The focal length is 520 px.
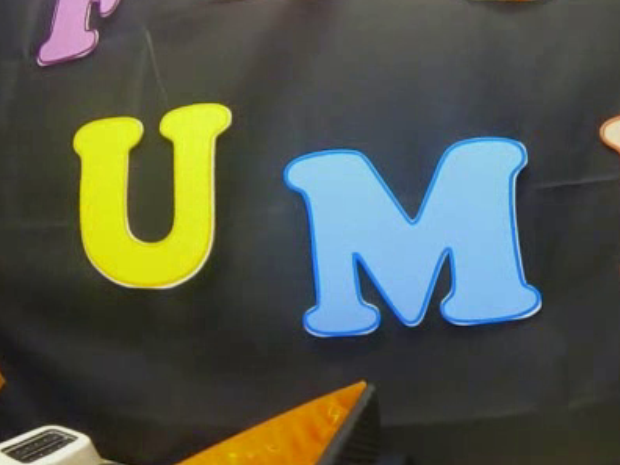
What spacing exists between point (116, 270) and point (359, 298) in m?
0.416

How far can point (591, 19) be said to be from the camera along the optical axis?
630 mm

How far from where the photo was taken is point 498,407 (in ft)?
2.235

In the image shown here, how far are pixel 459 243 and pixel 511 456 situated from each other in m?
0.398

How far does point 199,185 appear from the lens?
0.780 metres

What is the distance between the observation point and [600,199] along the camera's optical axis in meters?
0.637

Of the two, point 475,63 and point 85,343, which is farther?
point 85,343

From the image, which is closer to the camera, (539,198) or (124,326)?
(539,198)

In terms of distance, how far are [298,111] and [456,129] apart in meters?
0.244

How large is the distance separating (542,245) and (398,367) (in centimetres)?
30.0

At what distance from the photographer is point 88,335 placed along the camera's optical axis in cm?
83.4

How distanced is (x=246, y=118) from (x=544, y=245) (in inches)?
19.83

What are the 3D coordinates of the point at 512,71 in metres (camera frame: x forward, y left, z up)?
(0.671, -0.295, 0.277)

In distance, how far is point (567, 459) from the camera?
0.647 metres

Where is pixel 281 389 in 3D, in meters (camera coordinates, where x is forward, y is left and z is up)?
(0.773, 0.062, -0.280)

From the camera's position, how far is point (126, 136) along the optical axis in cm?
80.6

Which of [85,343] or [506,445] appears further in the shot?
[85,343]

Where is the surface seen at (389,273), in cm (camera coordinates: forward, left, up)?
(72.4, -11.3, -6.7)

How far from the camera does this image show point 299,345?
2.503 feet

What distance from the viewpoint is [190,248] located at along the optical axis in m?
0.785

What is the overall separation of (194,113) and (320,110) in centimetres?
20.9
